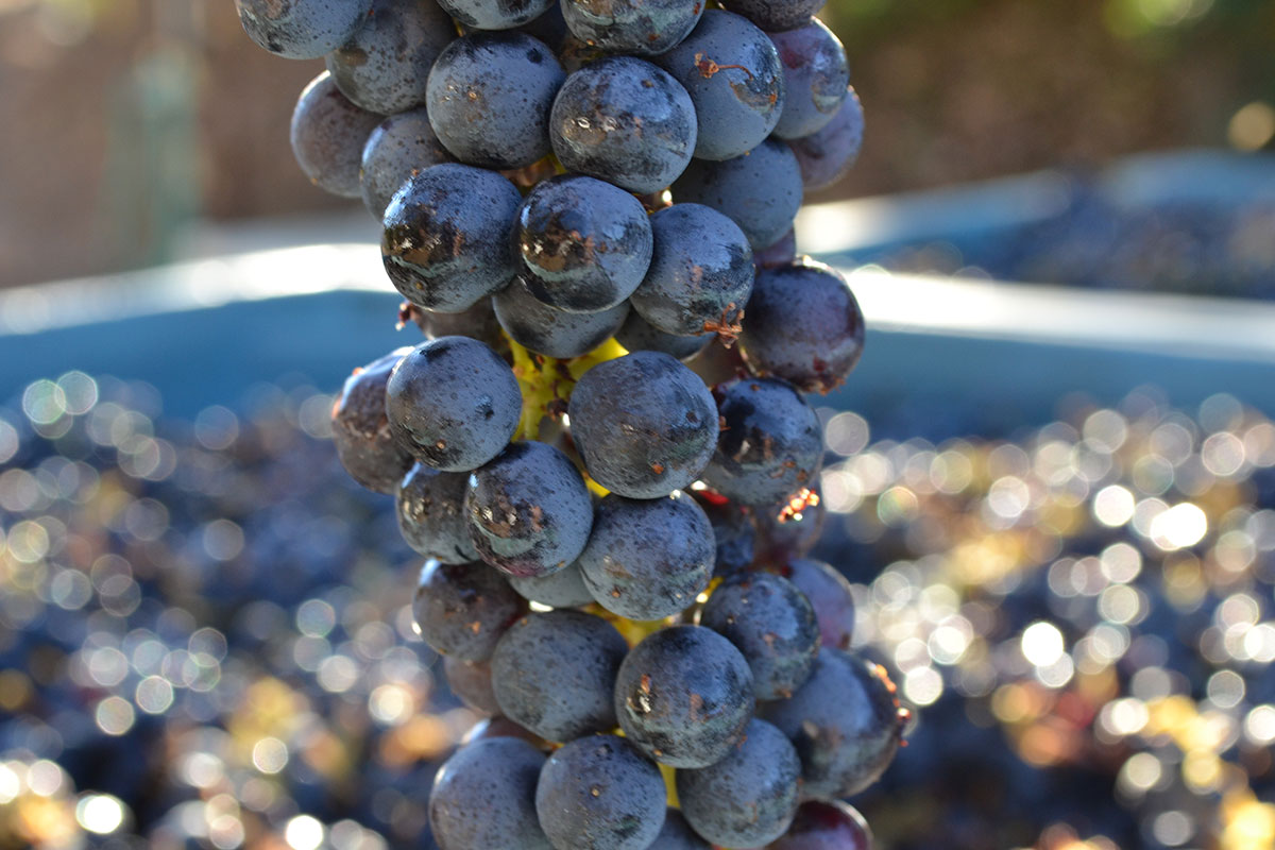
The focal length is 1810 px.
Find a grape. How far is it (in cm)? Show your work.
Pixel: (643, 425)
Opposite edges: (580, 378), (702, 469)
Size in the image = √((702 − 580)² + (469 − 378)²) = 152 px
Actual size ≈ 1.4 cm
Distance = focal length × actual size ÷ size in the image = 1810 × 1.4 ÷ 152 = 16.7 cm
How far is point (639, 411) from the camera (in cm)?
16.4
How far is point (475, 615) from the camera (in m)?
0.183
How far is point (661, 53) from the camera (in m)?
0.167
